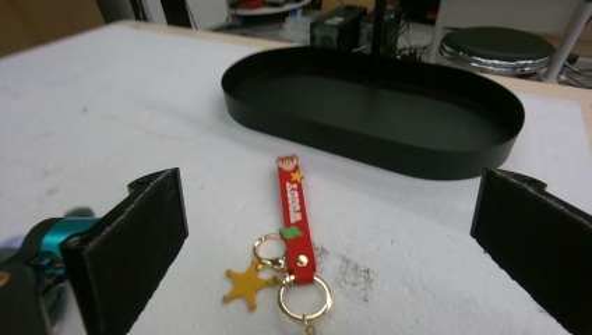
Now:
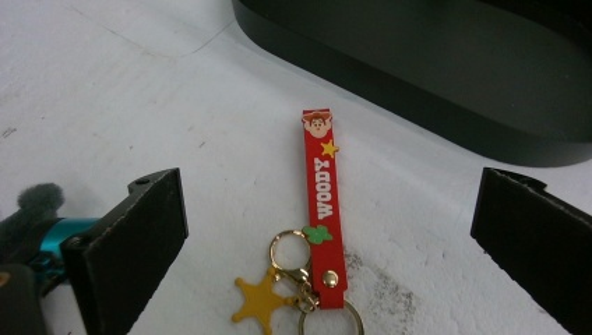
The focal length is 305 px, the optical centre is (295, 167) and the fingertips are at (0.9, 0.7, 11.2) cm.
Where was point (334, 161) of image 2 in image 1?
[301, 184]
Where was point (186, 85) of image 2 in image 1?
[191, 153]
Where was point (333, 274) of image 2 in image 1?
[304, 257]
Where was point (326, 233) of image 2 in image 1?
[297, 231]
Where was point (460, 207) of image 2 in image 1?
[400, 210]
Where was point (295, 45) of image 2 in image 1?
[270, 119]
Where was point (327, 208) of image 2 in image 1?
[297, 215]
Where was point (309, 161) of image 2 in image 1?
[282, 185]
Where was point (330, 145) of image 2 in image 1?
[297, 174]
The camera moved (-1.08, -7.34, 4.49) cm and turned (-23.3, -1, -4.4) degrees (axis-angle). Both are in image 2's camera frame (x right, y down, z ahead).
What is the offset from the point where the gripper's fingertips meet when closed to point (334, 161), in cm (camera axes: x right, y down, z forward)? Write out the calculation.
In image 1: (301, 184)
Lens distortion: small
Corrected for the turn = (301, 184) rotated by (23.3, 1, 4.4) degrees = (311, 56)
Disparity in y = 56 − 161 = -105 px
Pixels from centre = 56 − 167 = -111 px
Depth = (focal length × move down − pixels from centre × move ahead) ÷ disparity = (305 × (-7.34) − (-111) × 4.49) ÷ (-105) = (-2238.7 − (-498.39)) ÷ (-105) = -1740.31 ÷ (-105) = 16.6 cm
Right of the camera = (x − centre x) × depth ÷ focal length = (334 − 295) × 16.6 ÷ 305 = 2.1 cm
Down from the camera = (y − centre y) × depth ÷ focal length = (161 − 167) × 16.6 ÷ 305 = -0.3 cm
From the fingertips = (right, down, depth) − fingertips = (2.1, -0.3, 16.6) − (0.9, 0.7, 11.2) = (1.2, -1.0, 5.4) cm
Between the fingers? no
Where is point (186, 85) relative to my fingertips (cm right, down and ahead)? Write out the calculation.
In image 1: (191, 153)
Lens distortion: small
Corrected for the turn = (191, 153) rotated by (23.3, 1, 4.4) degrees = (192, 10)
Disparity in y = 10 − 85 = -75 px
Pixels from centre = 10 − 167 = -157 px
Depth = (focal length × move down − pixels from centre × move ahead) ÷ disparity = (305 × (-7.34) − (-157) × 4.49) ÷ (-75) = (-2238.7 − (-704.93)) ÷ (-75) = -1533.77 ÷ (-75) = 20.5 cm
Right of the camera = (x − centre x) × depth ÷ focal length = (186 − 295) × 20.5 ÷ 305 = -7.3 cm
Down from the camera = (y − centre y) × depth ÷ focal length = (85 − 167) × 20.5 ÷ 305 = -5.5 cm
From the fingertips = (right, down, depth) − fingertips = (-7.3, -5.5, 20.5) − (0.9, 0.7, 11.2) = (-8.2, -6.2, 9.3) cm
Between the fingers? no
